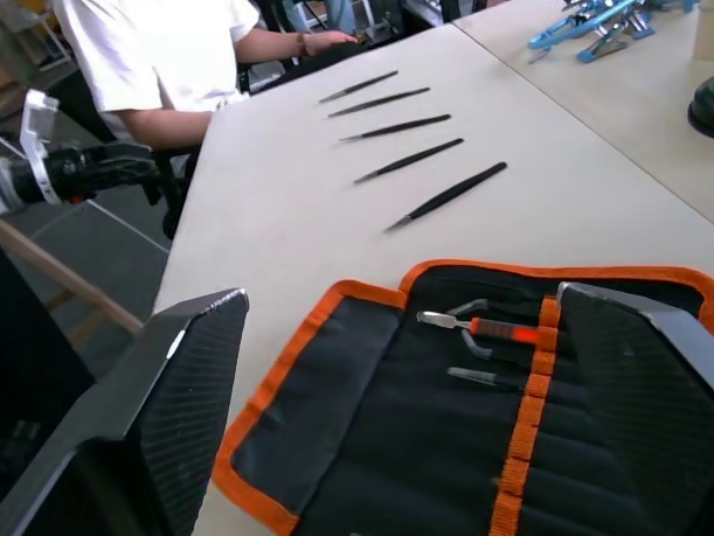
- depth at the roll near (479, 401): 220 mm.
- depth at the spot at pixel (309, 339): 268 mm.
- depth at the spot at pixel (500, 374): 227 mm.
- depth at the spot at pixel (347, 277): 327 mm.
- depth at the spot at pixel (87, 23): 888 mm.
